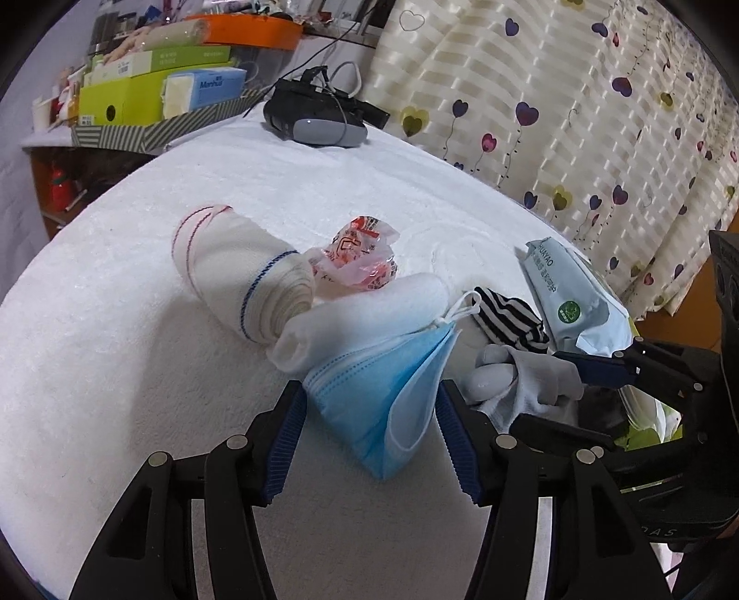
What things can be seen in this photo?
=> There is a blue face mask, rolled white cloths, a crumpled red and white wrapper, a striped cloth, a grey cloth bundle, a pale blue packet, a dark headset-like device, some boxes, a curtain with hearts and black gripper parts.
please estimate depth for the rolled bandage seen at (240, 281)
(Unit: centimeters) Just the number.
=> 10.2
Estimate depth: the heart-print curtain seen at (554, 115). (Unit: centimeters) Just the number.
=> 45.0
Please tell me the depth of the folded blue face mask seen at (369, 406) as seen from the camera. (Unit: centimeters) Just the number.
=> 10.5
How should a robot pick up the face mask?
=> Gently, by its folded fabric
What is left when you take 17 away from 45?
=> Taking 17 away from 45 leaves 28.
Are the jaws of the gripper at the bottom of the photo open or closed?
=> Open
